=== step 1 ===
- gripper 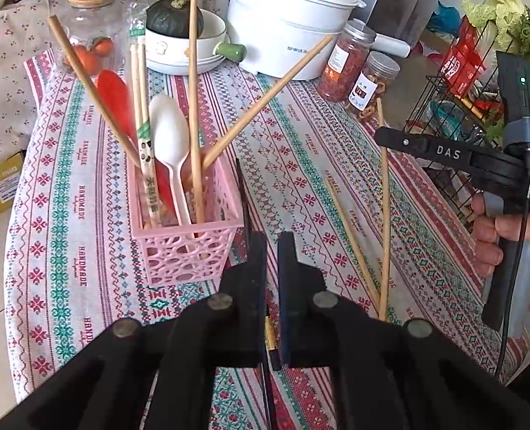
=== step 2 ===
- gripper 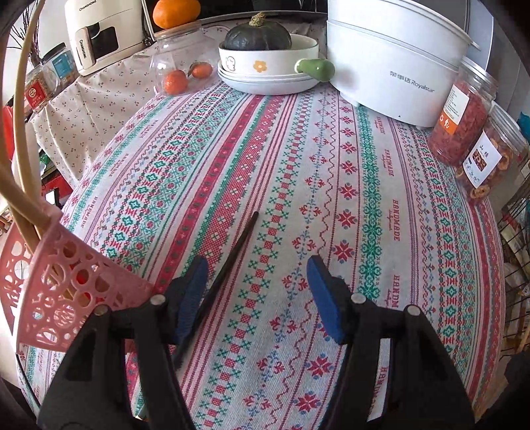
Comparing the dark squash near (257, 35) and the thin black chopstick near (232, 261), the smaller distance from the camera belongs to the thin black chopstick.
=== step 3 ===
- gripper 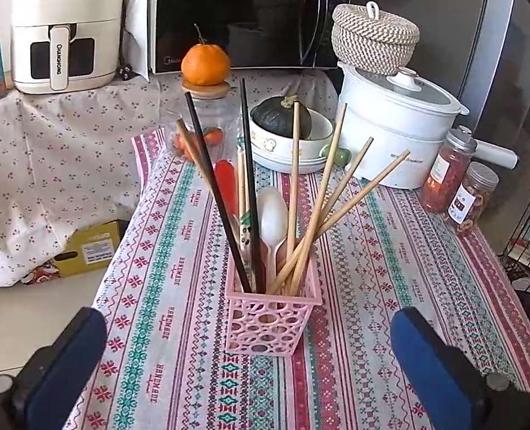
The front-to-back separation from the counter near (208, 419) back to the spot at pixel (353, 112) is 29.1 cm.
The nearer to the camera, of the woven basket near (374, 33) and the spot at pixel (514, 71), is the woven basket near (374, 33).
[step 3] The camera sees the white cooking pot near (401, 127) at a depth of 50.0 cm.
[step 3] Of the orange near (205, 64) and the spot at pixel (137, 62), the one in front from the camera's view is the orange near (205, 64).
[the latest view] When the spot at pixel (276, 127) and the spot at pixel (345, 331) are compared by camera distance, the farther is the spot at pixel (276, 127).
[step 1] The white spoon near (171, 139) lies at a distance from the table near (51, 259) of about 16.8 cm.
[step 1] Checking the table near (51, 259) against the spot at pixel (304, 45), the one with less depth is the table near (51, 259).
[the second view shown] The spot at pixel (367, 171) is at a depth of 17.4 cm.
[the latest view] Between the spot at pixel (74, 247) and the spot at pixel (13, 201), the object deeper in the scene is the spot at pixel (74, 247).
